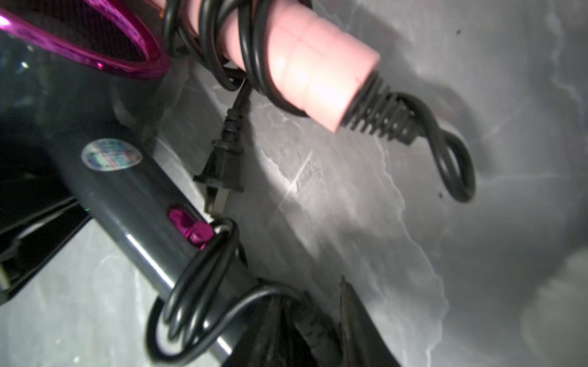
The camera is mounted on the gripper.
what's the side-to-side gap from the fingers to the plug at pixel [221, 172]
left by 1.7 inches
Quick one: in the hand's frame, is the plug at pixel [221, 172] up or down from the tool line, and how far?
up by 1.7 inches
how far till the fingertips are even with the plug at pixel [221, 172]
1.3 inches
